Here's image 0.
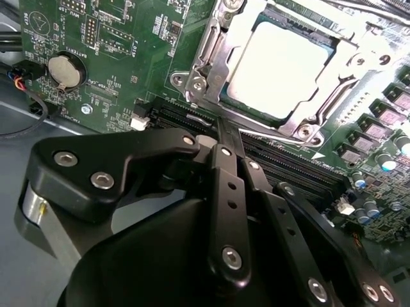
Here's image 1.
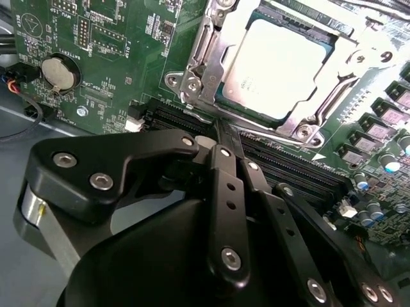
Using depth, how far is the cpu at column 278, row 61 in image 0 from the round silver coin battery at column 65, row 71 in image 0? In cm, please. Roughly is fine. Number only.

13

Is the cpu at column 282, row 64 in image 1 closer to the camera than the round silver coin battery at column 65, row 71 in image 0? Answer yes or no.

Yes

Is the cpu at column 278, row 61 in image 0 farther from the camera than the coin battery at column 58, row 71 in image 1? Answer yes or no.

No

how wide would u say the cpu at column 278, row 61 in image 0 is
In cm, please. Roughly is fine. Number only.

4

